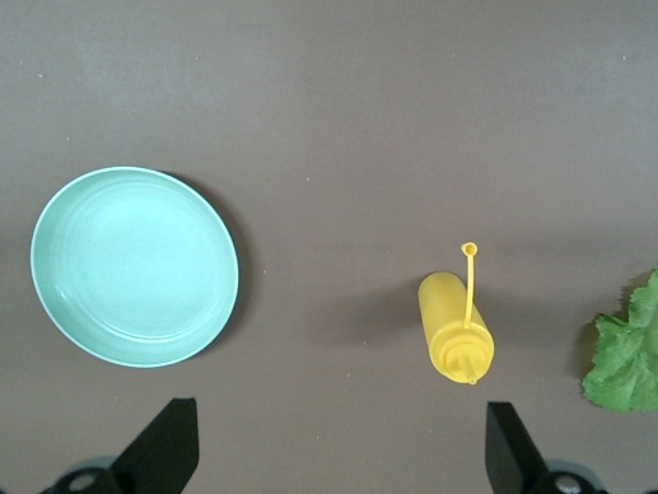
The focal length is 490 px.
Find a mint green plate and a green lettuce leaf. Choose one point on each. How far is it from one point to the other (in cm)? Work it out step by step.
Mint green plate: pixel (136, 270), depth ≈ 48.9 cm
Green lettuce leaf: pixel (645, 355), depth ≈ 50.3 cm
Difference in the image plane ≈ 52.4 cm
Depth difference = 50.3 - 48.9 = 1.4 cm
Total distance = sqrt(difference in the image plane^2 + depth difference^2) = sqrt(52.4^2 + 1.4^2) = 52.4 cm
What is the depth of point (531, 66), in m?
0.46
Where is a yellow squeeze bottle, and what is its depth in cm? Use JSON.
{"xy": [458, 339], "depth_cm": 35.1}
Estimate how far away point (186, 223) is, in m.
0.48
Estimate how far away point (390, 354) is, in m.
0.51
